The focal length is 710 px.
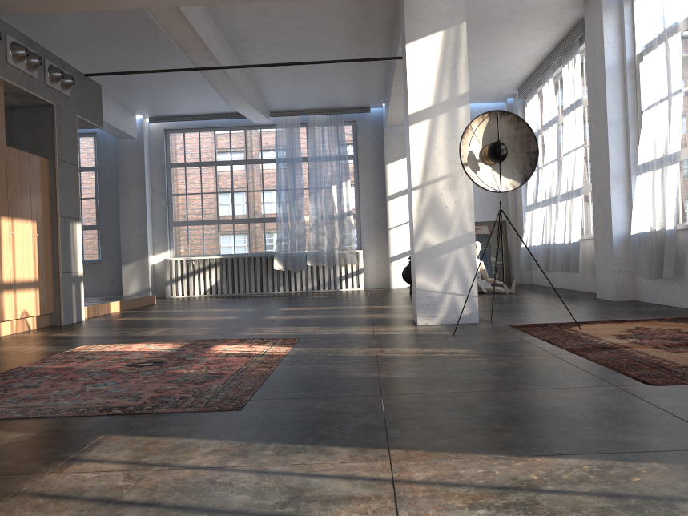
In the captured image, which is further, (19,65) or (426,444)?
(19,65)

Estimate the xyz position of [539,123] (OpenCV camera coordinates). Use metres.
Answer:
(3.62, -2.49, 13.12)

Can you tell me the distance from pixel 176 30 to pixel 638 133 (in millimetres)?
5762

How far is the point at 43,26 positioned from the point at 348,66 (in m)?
4.84

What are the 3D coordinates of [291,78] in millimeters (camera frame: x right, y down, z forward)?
(-943, -3234, 12806)

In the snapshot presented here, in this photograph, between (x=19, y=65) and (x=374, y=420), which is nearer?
(x=374, y=420)

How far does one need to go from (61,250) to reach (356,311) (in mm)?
3731

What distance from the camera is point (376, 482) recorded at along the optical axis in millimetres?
2044

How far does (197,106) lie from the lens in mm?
14677

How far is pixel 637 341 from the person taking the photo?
4.83m

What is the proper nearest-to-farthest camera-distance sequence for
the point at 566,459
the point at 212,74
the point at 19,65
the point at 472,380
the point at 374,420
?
the point at 566,459
the point at 374,420
the point at 472,380
the point at 19,65
the point at 212,74

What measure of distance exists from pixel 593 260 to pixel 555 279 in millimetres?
2183

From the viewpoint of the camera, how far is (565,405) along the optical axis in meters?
2.95

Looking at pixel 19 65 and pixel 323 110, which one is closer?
pixel 19 65

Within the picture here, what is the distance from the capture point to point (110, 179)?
15852mm

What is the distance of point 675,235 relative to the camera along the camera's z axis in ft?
23.7

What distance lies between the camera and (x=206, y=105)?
48.0ft

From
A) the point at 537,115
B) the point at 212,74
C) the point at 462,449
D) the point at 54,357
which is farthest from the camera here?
the point at 537,115

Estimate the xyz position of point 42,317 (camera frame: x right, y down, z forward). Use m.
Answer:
(-3.61, 0.71, 8.51)

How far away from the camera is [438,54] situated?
22.2 ft

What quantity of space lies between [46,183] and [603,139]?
6.94 metres

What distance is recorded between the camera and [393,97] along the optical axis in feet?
40.7

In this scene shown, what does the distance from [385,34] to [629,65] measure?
3543 millimetres
